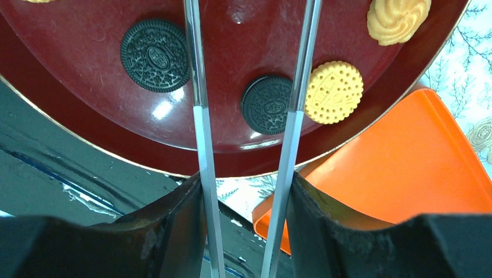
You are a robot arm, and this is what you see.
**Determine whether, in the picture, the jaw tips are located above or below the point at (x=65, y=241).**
above

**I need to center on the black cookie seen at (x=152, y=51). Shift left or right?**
left

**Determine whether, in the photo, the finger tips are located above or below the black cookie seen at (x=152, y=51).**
below

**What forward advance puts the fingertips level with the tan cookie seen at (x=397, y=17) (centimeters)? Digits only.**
8.9

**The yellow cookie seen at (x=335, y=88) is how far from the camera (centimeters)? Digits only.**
18.6

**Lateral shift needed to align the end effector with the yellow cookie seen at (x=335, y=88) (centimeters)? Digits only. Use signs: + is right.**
+6.5

